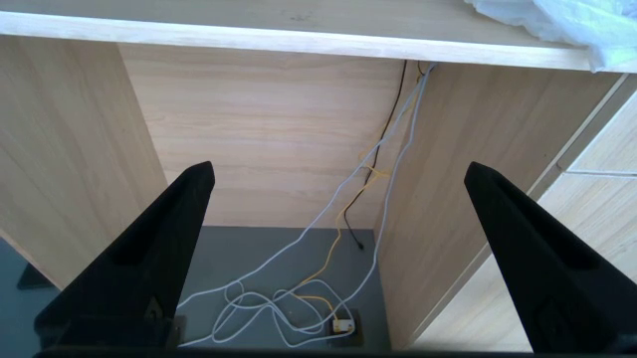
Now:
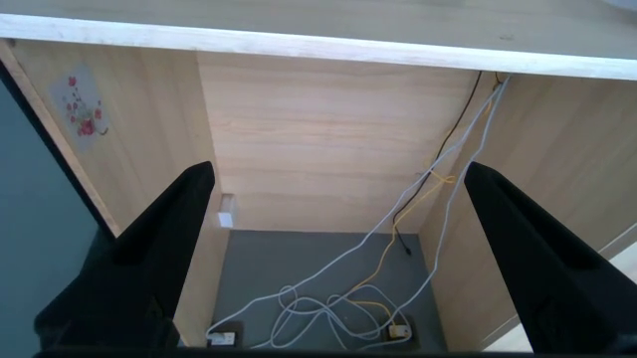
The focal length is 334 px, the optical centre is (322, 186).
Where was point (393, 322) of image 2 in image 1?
[335, 316]
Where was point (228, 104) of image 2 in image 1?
[159, 98]
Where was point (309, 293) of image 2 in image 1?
[255, 288]
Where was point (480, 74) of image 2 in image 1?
[405, 65]
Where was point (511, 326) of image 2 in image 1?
[431, 319]
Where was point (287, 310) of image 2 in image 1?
[231, 305]
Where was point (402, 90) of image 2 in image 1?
[330, 83]
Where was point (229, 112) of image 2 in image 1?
[161, 106]
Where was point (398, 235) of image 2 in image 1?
[349, 230]
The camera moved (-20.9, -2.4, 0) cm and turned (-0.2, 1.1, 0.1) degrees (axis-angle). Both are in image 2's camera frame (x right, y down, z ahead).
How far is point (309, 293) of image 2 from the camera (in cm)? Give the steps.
Match in image 1: (255, 288)
Lens distortion: small
Without the rotation = (255, 288) rotated by (0.2, -1.1, -0.1) degrees = (249, 287)
Disparity in x = 249 − 309 = -60 px
Pixels from centre = 249 − 322 = -73 px
Depth = (focal length × move right − pixels from centre × move ahead) ÷ disparity = (334 × (-20.9) − (-73) × 0) ÷ (-60) = (-6980.6 − 0) ÷ (-60) = -6980.6 ÷ (-60) = 116.3 cm
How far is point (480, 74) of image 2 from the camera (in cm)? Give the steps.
Match in image 1: (405, 65)
Lens distortion: small
Without the rotation = (405, 65) rotated by (0.2, -1.1, -0.1) degrees = (398, 64)
Disparity in x = 398 − 480 = -82 px
Pixels from centre = 398 − 322 = 76 px
Depth = (focal length × move right − pixels from centre × move ahead) ÷ disparity = (334 × (-20.9) − 76 × 0) ÷ (-82) = (-6980.6 − 0) ÷ (-82) = -6980.6 ÷ (-82) = 85.1 cm
